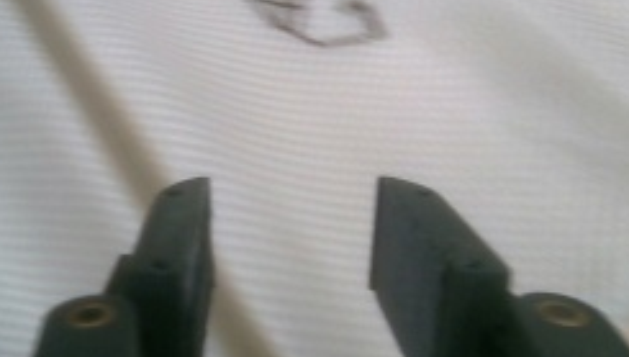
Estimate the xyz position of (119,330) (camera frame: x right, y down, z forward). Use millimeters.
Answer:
(-23, 18, 64)

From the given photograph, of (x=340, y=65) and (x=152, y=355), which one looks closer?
(x=152, y=355)

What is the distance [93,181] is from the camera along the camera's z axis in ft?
0.625

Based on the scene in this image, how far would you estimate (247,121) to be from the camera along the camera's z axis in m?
0.191

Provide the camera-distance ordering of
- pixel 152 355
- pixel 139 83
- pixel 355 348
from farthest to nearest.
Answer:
pixel 139 83, pixel 355 348, pixel 152 355

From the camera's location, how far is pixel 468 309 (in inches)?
2.91

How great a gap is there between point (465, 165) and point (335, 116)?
4.4cm

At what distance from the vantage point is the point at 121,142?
19.4 centimetres

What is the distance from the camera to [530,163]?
0.586 feet

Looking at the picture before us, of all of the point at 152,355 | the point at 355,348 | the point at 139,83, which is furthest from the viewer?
the point at 139,83

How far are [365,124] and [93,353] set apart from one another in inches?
5.48

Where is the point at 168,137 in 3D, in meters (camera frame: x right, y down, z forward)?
(-0.052, -0.015, 0.193)

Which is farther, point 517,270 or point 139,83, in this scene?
point 139,83

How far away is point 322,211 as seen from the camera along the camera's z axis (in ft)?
0.585

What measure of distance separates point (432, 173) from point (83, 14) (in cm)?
14.6

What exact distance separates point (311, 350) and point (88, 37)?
0.472 feet

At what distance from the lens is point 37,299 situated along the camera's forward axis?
177 millimetres

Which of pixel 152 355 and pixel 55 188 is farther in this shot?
pixel 55 188

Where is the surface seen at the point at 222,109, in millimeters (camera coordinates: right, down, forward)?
(-33, -24, 194)

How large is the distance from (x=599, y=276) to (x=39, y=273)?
0.174 metres

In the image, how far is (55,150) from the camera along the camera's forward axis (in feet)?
0.643

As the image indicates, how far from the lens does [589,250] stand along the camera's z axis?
170 millimetres
